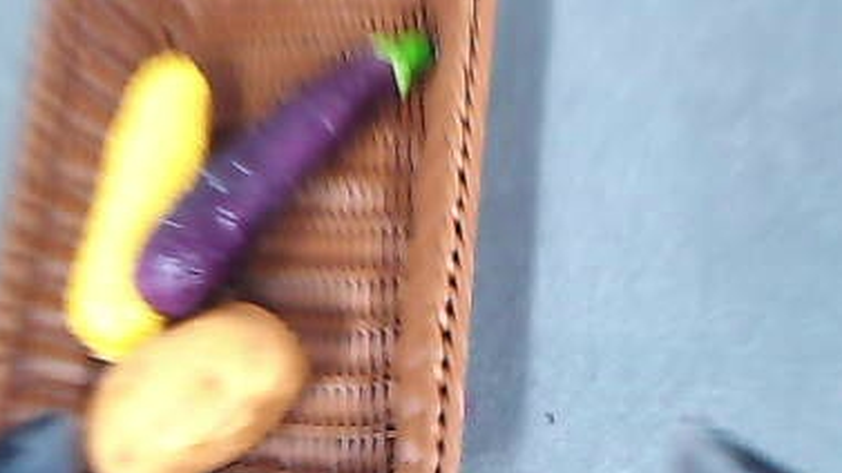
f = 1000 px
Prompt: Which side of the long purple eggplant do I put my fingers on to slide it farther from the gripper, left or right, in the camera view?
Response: right

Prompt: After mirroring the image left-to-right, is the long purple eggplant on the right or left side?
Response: right

